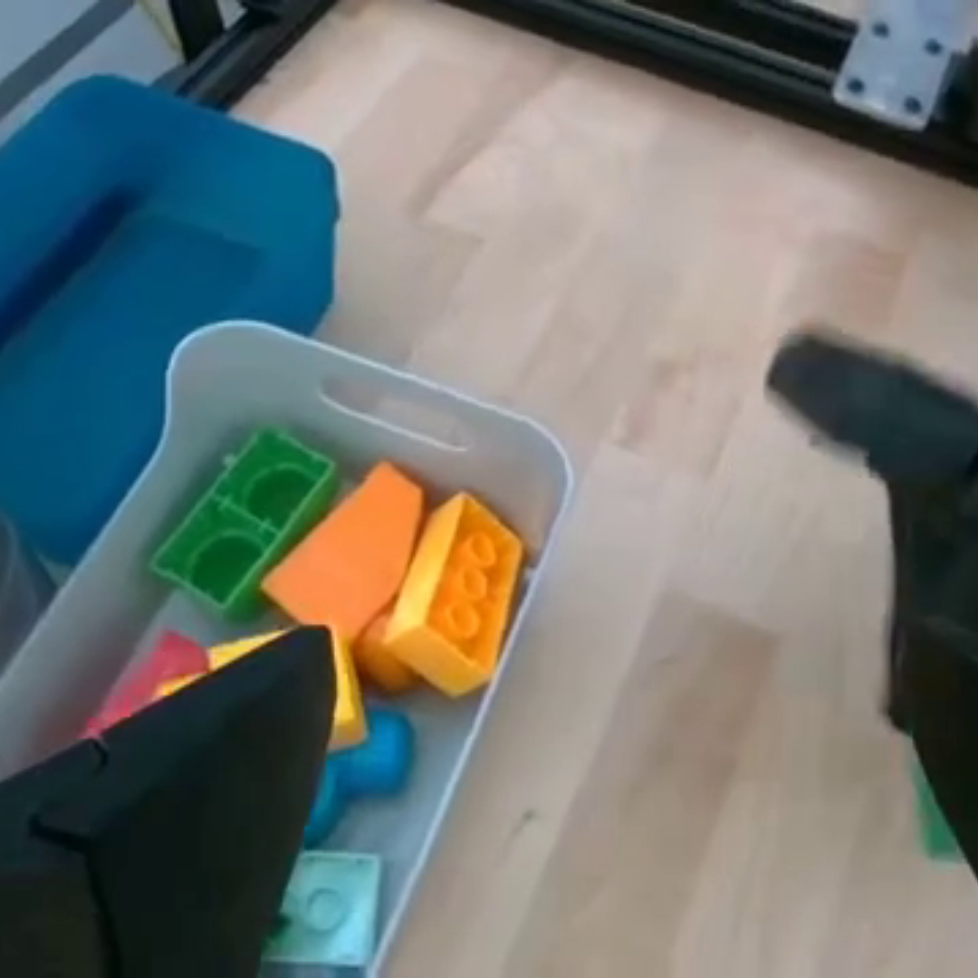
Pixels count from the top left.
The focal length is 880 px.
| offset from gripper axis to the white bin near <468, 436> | Left: 3.1 centimeters, down: 2.5 centimeters |
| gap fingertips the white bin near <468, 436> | 18.8 centimeters |
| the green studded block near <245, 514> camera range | 30.1 centimeters |
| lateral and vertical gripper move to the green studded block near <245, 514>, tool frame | Left: 10.8 centimeters, down: 5.3 centimeters |
